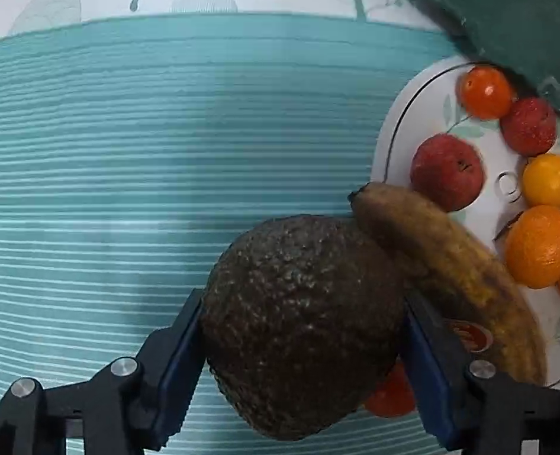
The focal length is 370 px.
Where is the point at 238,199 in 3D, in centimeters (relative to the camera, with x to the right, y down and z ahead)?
(-1.7, -1.1, 15.1)

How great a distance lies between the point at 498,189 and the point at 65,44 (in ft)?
0.807

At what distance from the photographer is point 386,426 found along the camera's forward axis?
0.460 feet

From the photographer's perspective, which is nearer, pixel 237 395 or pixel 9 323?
pixel 237 395

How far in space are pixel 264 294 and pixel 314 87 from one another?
11.5cm

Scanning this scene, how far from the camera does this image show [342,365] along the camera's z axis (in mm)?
86

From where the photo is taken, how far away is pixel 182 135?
0.153 meters

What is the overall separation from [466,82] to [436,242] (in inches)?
3.67

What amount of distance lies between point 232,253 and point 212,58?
0.367 ft

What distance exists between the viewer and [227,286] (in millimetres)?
89

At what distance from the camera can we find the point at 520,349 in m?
0.117

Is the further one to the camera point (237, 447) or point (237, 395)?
point (237, 447)

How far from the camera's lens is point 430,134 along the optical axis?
16.5 cm

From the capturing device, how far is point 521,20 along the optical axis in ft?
0.605

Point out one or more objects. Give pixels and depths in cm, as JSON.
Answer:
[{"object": "green dish", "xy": [507, 0], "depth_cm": 18.6}]

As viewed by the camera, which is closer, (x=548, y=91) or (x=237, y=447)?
(x=237, y=447)

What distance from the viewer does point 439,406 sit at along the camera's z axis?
67 mm

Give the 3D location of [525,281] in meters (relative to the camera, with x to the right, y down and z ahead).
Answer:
(0.111, 0.026, 0.137)
